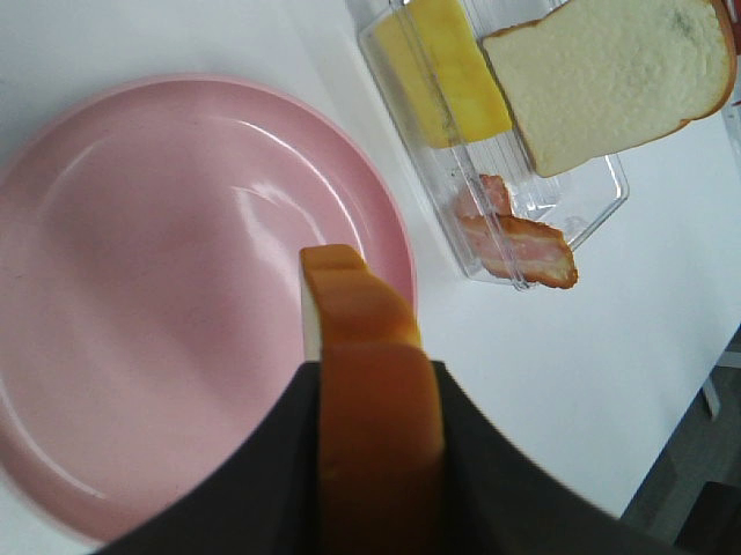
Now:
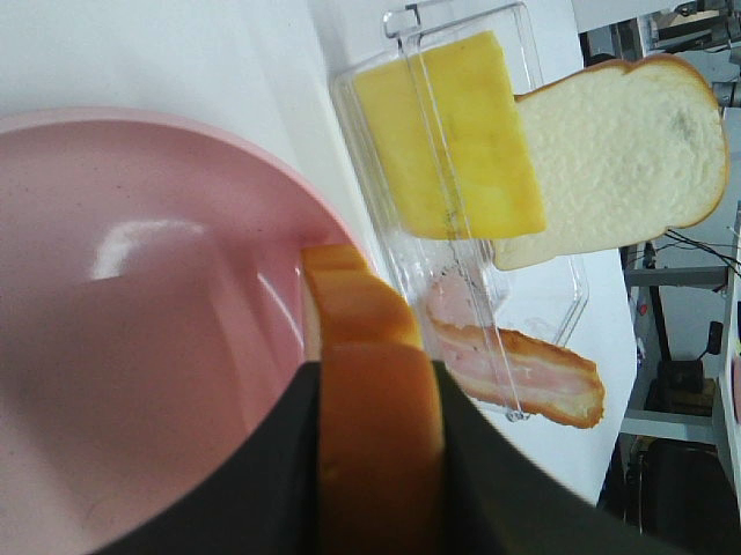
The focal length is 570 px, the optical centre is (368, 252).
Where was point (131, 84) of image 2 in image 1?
[203, 59]
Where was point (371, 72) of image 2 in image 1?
[381, 23]
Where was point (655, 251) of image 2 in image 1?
out of view
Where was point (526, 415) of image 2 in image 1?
[529, 284]
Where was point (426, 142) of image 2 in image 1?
[421, 71]
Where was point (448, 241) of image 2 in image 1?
[449, 148]
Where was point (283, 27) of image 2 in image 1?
[314, 1]
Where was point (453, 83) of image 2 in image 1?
[427, 23]
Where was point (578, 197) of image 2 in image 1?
[597, 103]
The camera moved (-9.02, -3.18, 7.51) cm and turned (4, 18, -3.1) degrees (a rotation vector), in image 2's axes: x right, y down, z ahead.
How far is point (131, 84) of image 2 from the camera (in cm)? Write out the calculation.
Match in image 1: (203, 59)
Lens distortion: small
Corrected for the turn = (203, 59) rotated by (-4, -18, 3.1) degrees = (1, 62)
Shift in x = 1 - 131 = -130 px
Pixels from centre = 1 - 368 = -367 px
Depth = (focal length * move right - pixels from centre * move ahead) / shift = (570 * (-9.02) - (-367) * 7.51) / (-130) = (-5141.4 - (-2756.17)) / (-130) = -2385.23 / (-130) = 18.3 cm
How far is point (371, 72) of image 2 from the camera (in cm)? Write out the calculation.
Match in image 1: (381, 23)
Lens distortion: small
Corrected for the turn = (381, 23) rotated by (-4, -18, 3.1) degrees = (211, 56)
Shift in x = 211 - 371 = -160 px
Pixels from centre = 211 - 368 = -157 px
Depth = (focal length * move right - pixels from centre * move ahead) / shift = (570 * (-9.02) - (-157) * 7.51) / (-160) = (-5141.4 - (-1179.07)) / (-160) = -3962.33 / (-160) = 24.8 cm
